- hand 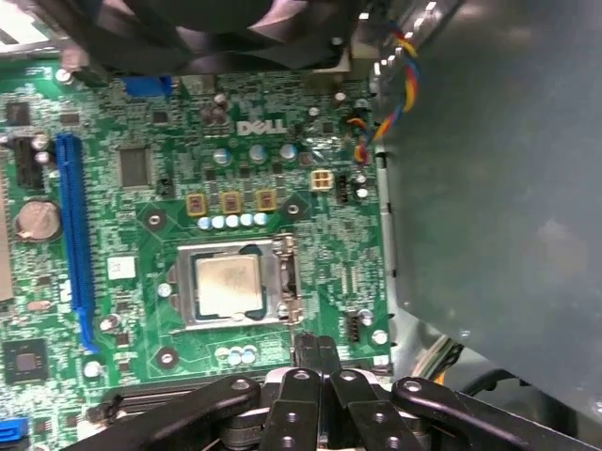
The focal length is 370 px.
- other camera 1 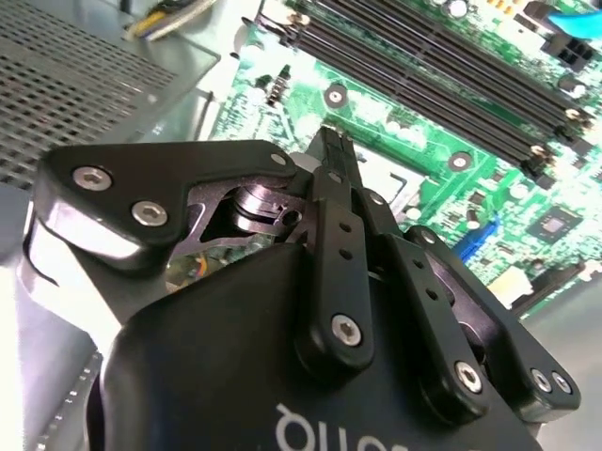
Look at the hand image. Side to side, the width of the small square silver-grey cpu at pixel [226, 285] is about 1.3 inches.
